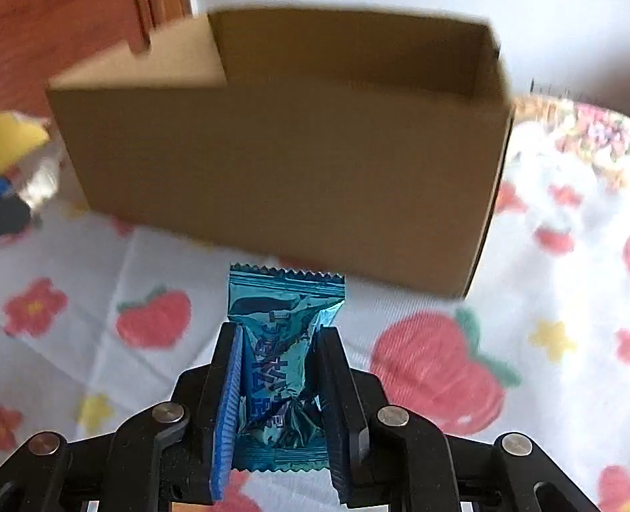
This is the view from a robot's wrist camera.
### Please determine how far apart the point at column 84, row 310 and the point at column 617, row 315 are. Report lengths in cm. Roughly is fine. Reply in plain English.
Just about 34 cm.

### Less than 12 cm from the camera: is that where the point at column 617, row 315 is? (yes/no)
No

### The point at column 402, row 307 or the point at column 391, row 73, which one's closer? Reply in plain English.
The point at column 402, row 307 is nearer.

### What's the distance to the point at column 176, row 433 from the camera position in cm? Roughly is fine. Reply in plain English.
Close to 7 cm.

